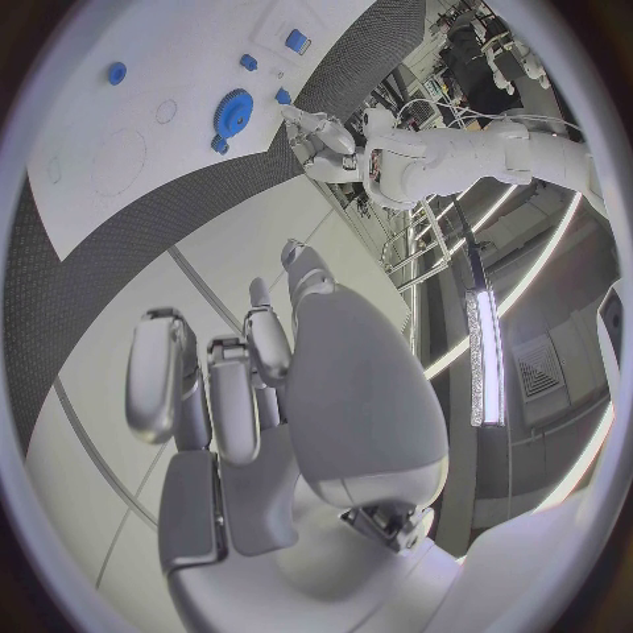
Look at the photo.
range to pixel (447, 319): 210.4 cm
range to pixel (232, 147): 23.5 cm
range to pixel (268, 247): 103.6 cm
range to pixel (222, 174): 27.9 cm
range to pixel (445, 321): 212.7 cm
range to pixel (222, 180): 29.2 cm
